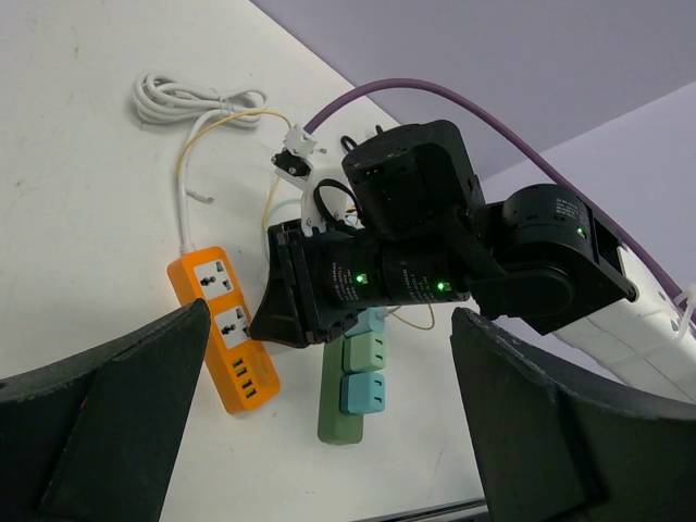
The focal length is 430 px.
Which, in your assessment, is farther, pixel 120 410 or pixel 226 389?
pixel 226 389

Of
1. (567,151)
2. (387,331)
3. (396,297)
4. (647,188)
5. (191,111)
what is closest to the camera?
(396,297)

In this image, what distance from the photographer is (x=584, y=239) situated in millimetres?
236

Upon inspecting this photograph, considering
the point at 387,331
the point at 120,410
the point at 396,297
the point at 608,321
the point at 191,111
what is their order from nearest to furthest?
1. the point at 120,410
2. the point at 608,321
3. the point at 396,297
4. the point at 191,111
5. the point at 387,331

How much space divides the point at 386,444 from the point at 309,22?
644mm

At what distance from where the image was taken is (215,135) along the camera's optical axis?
505 millimetres

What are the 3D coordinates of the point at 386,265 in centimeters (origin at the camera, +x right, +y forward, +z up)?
(2.7, 29.1, -0.1)

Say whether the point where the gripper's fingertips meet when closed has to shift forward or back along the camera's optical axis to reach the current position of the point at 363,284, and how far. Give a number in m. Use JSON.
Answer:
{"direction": "forward", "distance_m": 0.155}

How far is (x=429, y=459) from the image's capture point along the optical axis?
0.61m

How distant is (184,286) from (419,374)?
1.312 ft

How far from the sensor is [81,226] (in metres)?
0.36

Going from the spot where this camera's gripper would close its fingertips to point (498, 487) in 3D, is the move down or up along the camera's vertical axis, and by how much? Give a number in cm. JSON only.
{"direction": "down", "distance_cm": 3.7}

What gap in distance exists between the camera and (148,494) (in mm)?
105

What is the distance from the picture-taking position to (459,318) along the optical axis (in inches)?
5.54

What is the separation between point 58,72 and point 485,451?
0.47 m

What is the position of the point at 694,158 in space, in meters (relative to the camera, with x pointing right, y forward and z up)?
(0.645, 0.781, 0.196)

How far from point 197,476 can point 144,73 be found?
38.3 cm

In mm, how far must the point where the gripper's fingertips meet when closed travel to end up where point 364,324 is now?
351

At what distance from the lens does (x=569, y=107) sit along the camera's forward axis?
0.86 metres

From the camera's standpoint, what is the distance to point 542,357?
98 mm

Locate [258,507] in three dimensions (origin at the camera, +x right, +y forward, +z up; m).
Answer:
(-0.083, 0.398, -0.230)

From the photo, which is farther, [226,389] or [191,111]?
[191,111]

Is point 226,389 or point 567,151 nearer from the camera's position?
point 226,389

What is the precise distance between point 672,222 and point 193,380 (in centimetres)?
92.1

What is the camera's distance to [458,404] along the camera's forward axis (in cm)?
71.1

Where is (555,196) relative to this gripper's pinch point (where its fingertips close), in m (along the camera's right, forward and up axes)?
(0.133, 0.109, 0.059)
